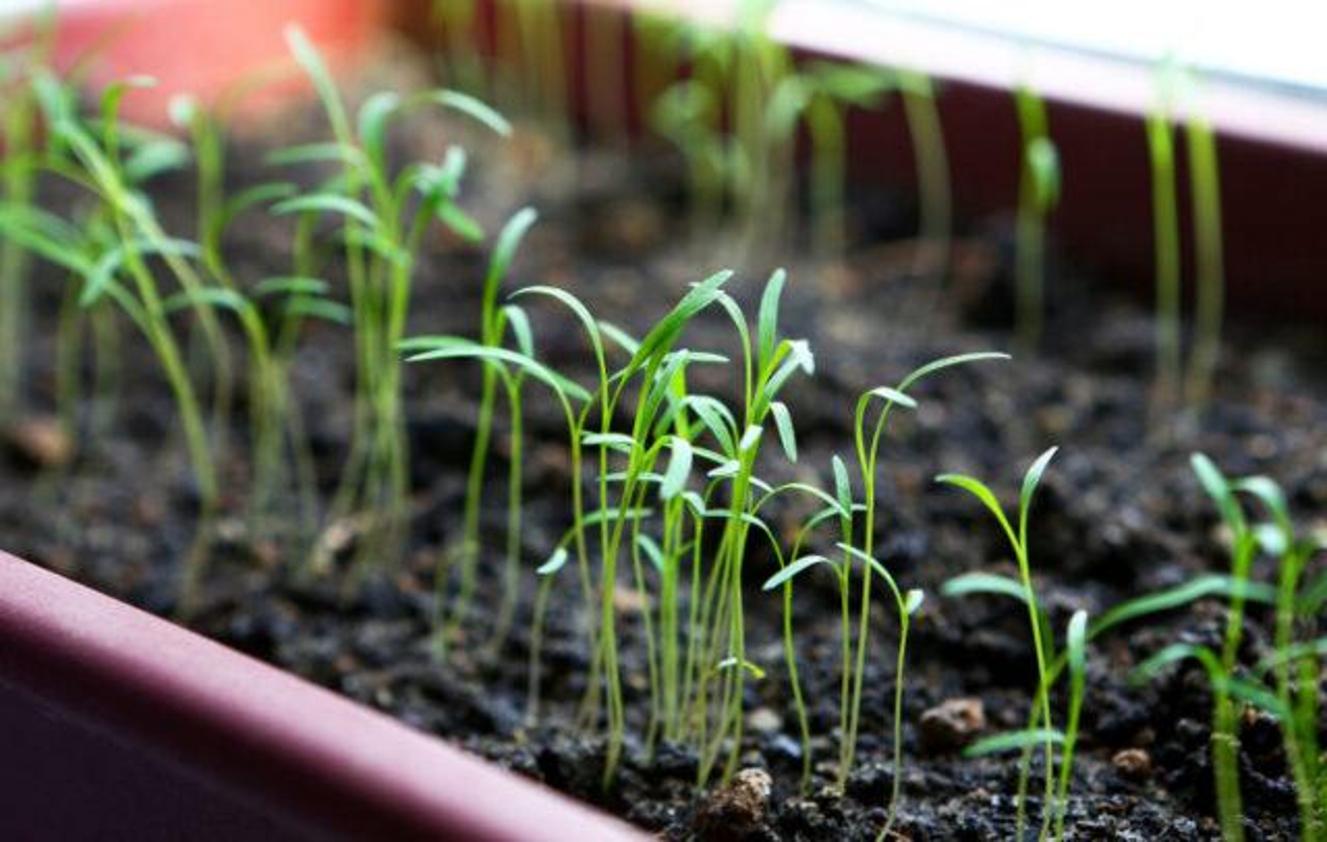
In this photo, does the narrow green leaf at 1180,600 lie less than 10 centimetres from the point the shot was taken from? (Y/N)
N

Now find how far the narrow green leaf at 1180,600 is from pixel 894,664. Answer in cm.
~6.2 centimetres

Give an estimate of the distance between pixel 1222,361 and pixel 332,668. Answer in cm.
~17.2 centimetres

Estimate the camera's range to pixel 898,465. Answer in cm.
~39.8 centimetres

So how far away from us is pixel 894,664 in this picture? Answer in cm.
~34.7 centimetres

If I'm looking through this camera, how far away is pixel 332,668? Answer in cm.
~35.5 centimetres

